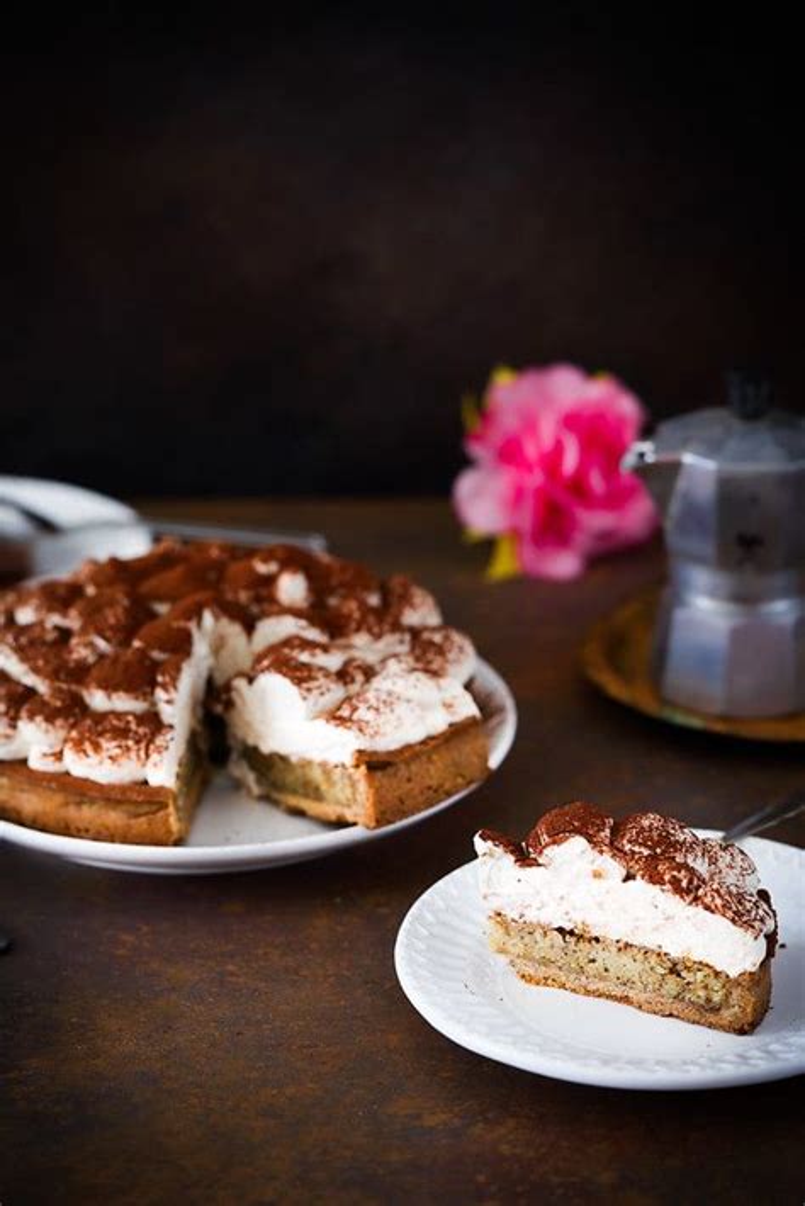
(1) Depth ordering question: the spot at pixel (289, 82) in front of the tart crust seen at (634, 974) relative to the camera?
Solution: No
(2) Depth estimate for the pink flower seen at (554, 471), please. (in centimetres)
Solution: About 128.2 centimetres
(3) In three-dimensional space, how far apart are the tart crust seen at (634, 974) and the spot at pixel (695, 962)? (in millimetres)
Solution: About 23 millimetres
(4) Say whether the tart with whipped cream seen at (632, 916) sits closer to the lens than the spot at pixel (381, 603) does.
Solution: Yes
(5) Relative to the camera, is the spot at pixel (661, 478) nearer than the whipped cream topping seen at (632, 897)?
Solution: No
